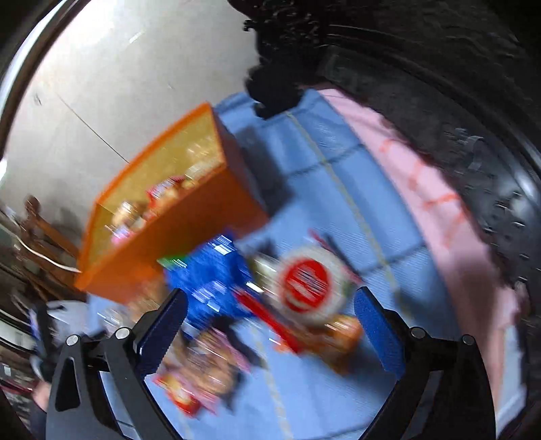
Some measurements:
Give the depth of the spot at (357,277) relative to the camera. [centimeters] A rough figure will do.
20 centimeters or so.
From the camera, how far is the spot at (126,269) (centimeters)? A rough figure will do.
23 centimeters.
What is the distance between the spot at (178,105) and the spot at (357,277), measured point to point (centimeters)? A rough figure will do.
I'd say 49 centimeters.
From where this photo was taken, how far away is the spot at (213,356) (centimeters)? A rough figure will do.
It's about 18 centimeters away.
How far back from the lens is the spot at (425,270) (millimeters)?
About 172 millimeters.
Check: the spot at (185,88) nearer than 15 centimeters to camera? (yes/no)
no
